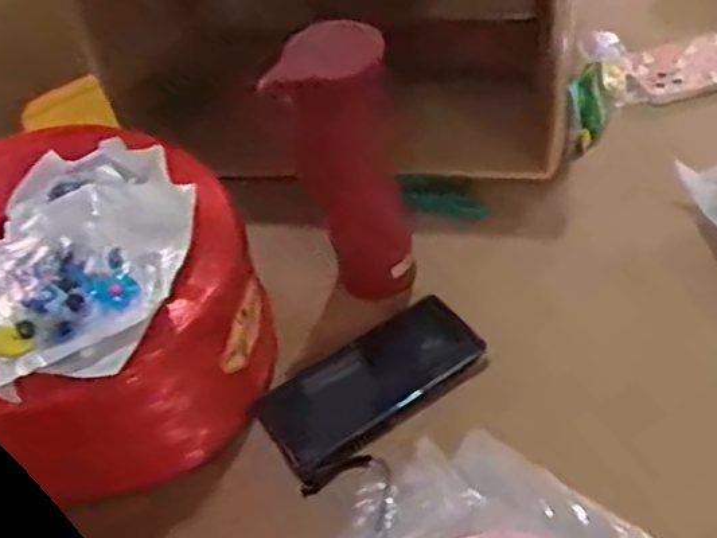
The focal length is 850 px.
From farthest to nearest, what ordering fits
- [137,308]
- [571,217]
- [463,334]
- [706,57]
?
[706,57] → [571,217] → [463,334] → [137,308]

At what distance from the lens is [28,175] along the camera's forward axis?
60.7 cm

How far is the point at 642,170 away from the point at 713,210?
0.085m

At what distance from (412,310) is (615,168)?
0.243 m

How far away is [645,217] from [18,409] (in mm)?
498

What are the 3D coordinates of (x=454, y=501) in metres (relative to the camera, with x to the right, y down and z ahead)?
(0.058, 0.141, 0.515)

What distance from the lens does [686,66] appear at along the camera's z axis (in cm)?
83.3

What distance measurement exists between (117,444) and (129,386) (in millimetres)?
55

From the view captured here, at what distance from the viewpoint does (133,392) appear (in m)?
0.520

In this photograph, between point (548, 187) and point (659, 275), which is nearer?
point (659, 275)

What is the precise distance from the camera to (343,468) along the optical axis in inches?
22.87

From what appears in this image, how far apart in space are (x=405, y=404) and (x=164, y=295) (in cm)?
19.5

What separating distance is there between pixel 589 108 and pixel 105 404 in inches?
19.06

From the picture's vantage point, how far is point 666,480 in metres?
0.536

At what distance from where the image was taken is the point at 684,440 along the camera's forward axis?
1.742ft

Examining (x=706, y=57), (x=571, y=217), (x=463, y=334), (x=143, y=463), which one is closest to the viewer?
(x=143, y=463)

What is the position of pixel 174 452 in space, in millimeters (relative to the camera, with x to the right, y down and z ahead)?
(-123, 123, 575)

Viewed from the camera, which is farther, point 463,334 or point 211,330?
point 463,334

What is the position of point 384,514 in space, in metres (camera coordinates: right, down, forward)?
(0.016, 0.149, 0.516)

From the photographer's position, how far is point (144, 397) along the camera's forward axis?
52.7cm

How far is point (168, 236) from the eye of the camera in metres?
0.535

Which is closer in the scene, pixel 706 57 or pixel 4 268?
pixel 4 268

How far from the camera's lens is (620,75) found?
803mm
